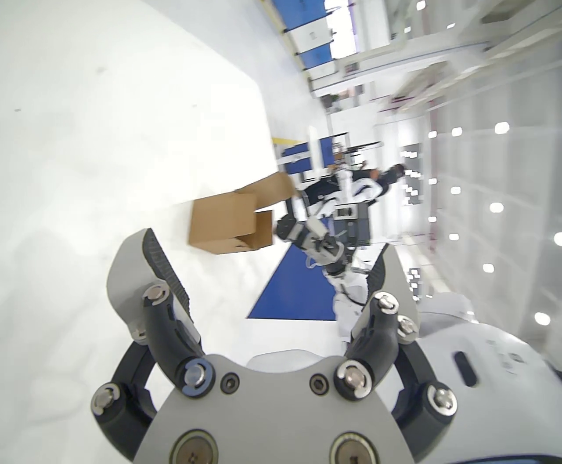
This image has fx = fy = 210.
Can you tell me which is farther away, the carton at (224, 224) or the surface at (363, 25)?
The surface at (363, 25), by depth.
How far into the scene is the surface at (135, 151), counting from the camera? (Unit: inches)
About 10.4 inches.
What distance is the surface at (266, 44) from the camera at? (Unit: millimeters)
It's 3140 millimeters away.
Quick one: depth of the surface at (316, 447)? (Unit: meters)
I'd say 0.047 meters.
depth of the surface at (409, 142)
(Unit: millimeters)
Estimated at 6004 millimeters.
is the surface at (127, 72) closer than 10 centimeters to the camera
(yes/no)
no
